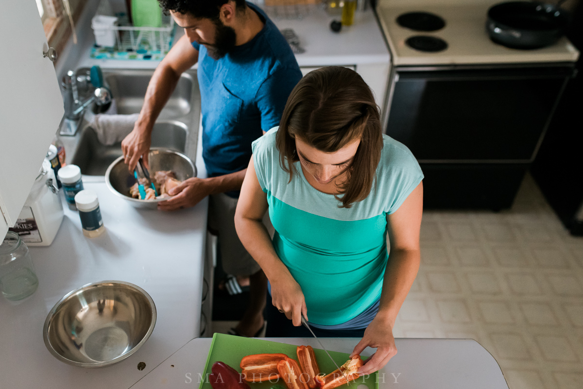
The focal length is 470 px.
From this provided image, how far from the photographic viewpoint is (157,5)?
87.8 inches

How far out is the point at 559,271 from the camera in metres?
2.43

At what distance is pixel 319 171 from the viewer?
95 centimetres

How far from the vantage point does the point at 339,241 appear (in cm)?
114

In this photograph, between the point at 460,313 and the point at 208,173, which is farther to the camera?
the point at 460,313

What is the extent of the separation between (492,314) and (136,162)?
69.1 inches

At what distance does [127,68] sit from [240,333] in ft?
4.24

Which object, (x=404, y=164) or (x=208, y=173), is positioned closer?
(x=404, y=164)

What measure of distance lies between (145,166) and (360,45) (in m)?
1.27

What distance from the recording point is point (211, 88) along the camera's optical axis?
1.52m

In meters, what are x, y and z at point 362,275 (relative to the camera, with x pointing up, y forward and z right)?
(-0.21, 1.23, 0.19)

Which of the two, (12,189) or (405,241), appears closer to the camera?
(12,189)

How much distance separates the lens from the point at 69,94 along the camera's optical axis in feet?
6.22

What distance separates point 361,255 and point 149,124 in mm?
922

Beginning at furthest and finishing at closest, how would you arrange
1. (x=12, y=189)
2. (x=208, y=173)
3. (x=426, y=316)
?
(x=426, y=316)
(x=208, y=173)
(x=12, y=189)

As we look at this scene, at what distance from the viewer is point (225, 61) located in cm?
145

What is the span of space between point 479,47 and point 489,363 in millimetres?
1714

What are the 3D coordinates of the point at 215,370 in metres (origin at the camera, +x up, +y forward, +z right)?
(-0.38, 1.01, -0.16)

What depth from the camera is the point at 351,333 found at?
1344 millimetres

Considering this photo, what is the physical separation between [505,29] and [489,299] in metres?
1.30

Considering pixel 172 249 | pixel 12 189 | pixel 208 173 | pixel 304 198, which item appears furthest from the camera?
pixel 208 173

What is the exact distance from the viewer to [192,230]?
1431mm

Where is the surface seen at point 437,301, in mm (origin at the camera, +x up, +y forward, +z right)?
(-527, 2285, 717)
